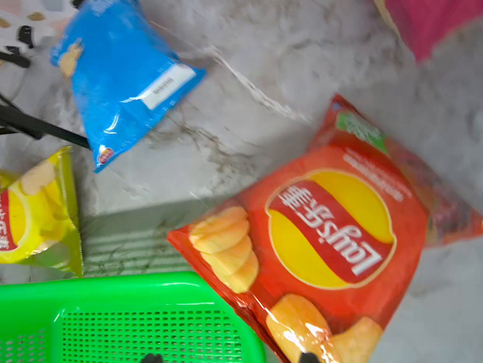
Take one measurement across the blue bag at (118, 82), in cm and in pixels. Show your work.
Actual size ≈ 17.5 cm
Endpoints: (70, 22), (154, 126)
Size in pixels = √((154 − 70)² + (126 − 22)²) = 134 px
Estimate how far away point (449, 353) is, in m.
0.230
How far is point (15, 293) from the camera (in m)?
0.293
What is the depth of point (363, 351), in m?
0.159
